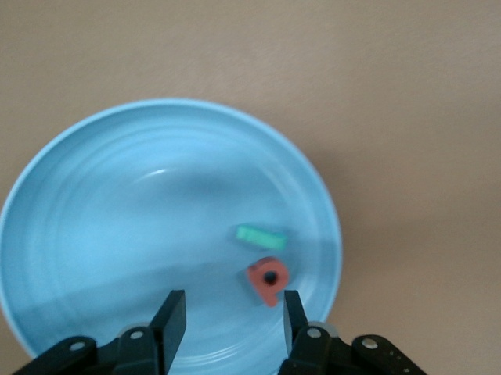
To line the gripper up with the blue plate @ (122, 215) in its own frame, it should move 7.1 cm to the left and 4.5 cm up.
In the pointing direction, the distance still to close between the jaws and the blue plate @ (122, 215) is 2.8 cm.
